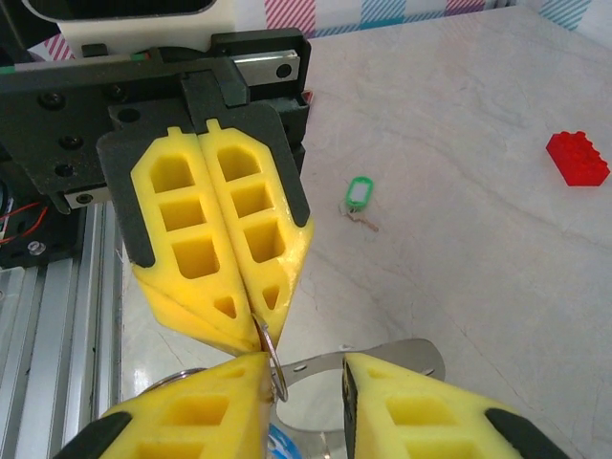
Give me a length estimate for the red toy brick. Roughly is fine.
Approximately 3 in.
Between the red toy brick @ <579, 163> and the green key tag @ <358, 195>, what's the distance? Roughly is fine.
That's roughly 9 in.
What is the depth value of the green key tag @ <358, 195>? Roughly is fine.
Close to 15 in.
